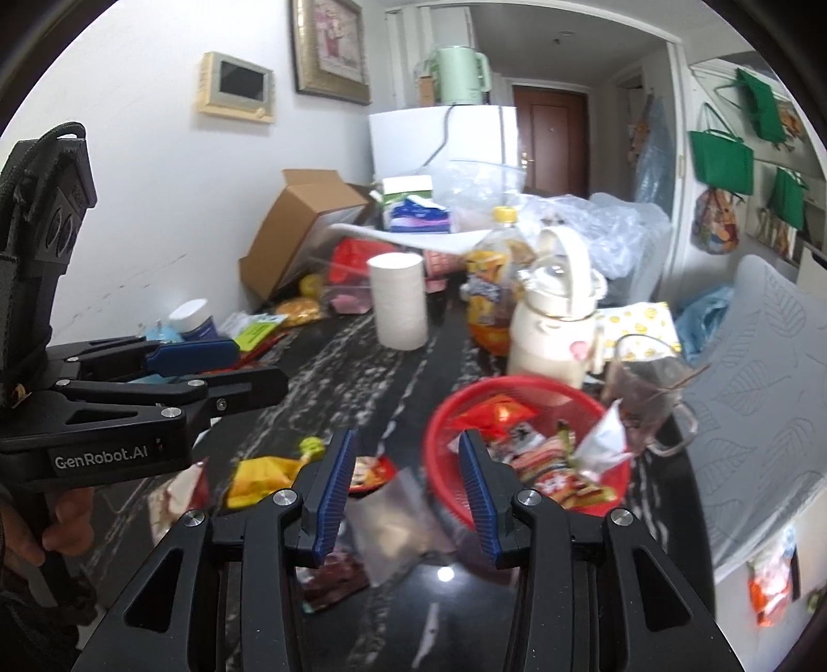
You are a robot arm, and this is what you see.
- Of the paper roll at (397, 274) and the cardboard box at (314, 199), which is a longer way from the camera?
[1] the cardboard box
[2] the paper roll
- [1]
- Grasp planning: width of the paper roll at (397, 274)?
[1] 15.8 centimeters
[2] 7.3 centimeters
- [2]
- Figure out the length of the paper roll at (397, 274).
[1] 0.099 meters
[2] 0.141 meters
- [2]
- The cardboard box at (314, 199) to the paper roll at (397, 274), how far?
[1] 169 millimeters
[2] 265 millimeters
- [2]
